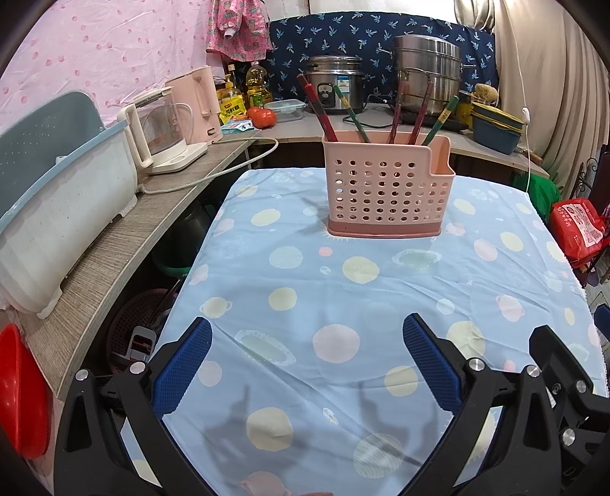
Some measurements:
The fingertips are 121 millimeters off the table.
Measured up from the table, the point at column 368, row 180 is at 93 millimeters.
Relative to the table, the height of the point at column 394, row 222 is 25 millimeters.
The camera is 235 millimeters above the table.
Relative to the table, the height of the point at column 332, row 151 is 132 millimeters.
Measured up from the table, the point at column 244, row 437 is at 0 millimeters.
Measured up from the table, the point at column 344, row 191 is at 73 millimeters.
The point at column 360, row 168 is 110 millimeters above the table.
